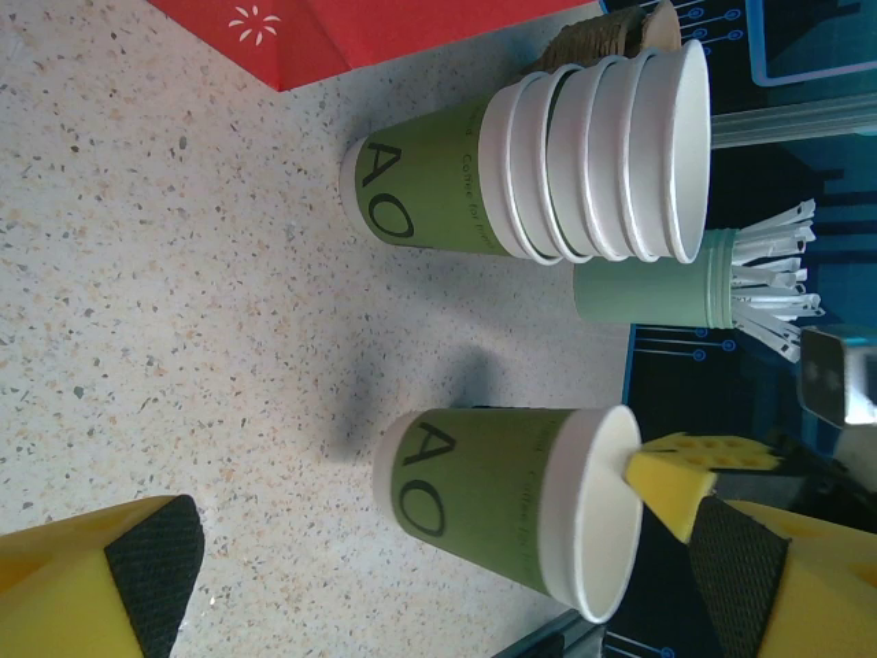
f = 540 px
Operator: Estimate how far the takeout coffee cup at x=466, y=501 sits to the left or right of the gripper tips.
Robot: 0.9 cm to the right
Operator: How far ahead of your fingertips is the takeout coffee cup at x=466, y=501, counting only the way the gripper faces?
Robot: about 10.5 cm
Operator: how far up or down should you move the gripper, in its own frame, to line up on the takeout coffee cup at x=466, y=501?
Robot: 9.9 cm down
